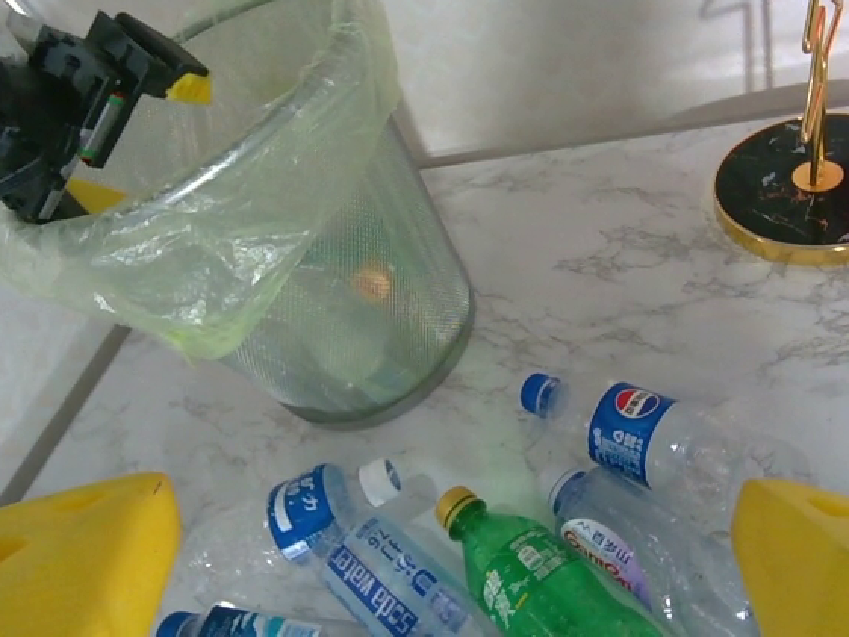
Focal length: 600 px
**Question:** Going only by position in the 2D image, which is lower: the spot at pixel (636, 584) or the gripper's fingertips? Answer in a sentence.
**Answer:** In the 2D image, the spot at pixel (636, 584) appears lower than the gripper's fingertips.

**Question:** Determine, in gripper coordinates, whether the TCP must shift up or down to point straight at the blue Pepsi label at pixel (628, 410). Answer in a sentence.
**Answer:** You'd move down.

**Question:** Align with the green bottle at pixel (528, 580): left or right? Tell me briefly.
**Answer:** Right, I think.

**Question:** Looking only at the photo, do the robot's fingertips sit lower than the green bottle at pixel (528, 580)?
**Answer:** No.

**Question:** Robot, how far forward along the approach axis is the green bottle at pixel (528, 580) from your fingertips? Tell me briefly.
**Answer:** Around 16 cm forward.

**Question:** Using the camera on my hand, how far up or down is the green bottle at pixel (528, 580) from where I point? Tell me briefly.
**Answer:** Approximately 22 cm down.

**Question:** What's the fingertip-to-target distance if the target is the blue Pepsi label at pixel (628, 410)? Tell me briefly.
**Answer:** 30 cm in a straight line.

